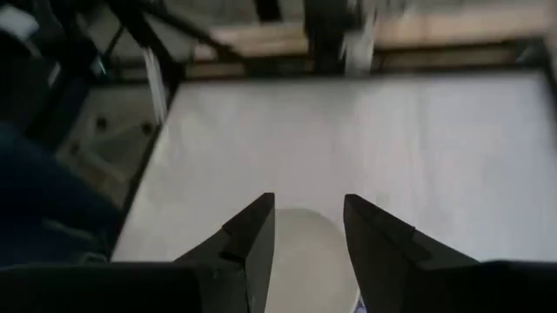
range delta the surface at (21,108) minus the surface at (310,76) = 56.4 cm
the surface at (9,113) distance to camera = 115.7 cm
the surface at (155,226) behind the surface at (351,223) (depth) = 40.5 cm
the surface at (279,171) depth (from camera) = 49.8 cm
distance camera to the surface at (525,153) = 42.9 cm
